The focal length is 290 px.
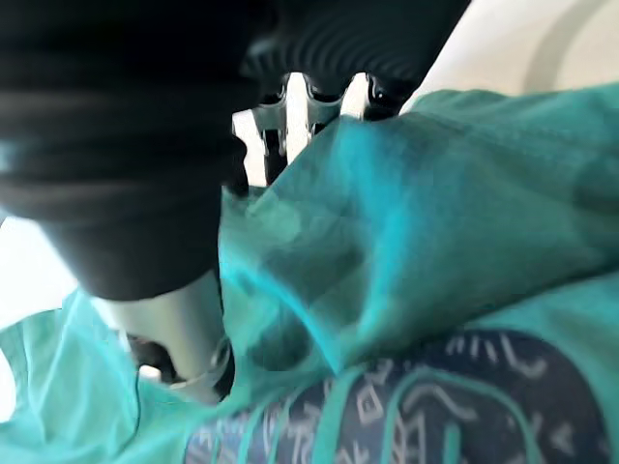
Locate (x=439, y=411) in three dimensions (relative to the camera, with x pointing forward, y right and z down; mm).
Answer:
(80, 38, 46)

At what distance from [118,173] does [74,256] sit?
30mm

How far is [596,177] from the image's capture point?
0.11m

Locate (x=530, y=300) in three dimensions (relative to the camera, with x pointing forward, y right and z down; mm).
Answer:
(95, 74, 18)

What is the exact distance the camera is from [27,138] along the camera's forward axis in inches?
2.11

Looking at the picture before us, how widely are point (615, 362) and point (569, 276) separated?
35 millimetres

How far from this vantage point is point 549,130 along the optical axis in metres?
0.13

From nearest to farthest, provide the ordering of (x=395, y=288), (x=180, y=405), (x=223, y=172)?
(x=223, y=172)
(x=395, y=288)
(x=180, y=405)

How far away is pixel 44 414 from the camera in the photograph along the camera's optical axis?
0.18 metres

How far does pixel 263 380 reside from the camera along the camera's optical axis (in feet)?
0.43

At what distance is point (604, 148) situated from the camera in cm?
11.6

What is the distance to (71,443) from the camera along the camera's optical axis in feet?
0.55

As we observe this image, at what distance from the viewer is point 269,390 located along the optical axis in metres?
0.13

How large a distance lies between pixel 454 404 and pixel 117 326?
0.10 metres

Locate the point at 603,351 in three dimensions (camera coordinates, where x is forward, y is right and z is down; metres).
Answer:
(0.074, 0.078, 0.028)

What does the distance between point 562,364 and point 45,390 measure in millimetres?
269

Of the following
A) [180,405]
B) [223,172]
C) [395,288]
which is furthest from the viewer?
[180,405]

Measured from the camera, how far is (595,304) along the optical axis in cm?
8.3

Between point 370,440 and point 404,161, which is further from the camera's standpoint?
point 404,161

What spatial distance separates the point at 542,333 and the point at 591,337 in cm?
1.1

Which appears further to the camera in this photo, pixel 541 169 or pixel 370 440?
pixel 541 169

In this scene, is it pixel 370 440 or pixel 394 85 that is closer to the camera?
pixel 370 440

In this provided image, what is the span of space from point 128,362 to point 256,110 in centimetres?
16.6
